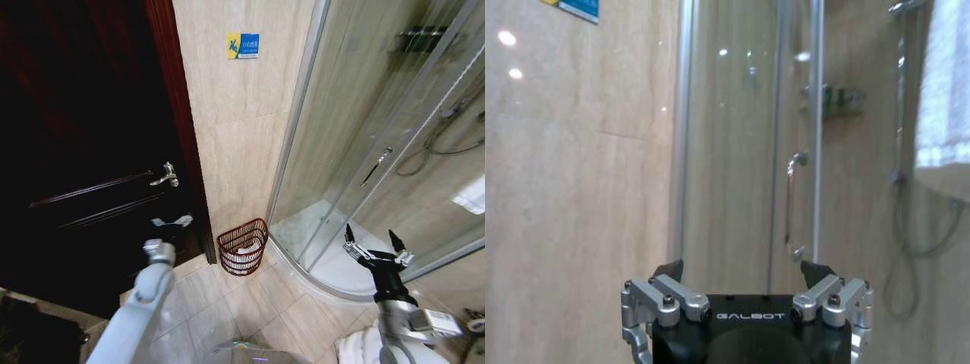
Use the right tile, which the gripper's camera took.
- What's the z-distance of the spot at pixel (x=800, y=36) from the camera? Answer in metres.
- Around 0.488 metres.
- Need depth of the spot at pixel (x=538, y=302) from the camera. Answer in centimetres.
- It's 56.4 centimetres away.
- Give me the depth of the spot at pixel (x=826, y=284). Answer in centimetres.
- Close to 14.6 centimetres.
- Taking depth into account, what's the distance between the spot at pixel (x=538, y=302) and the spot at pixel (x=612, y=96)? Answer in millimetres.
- Estimated: 409 millimetres.
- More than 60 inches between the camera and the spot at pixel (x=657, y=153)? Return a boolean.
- False
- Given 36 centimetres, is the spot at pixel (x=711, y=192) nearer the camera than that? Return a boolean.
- False
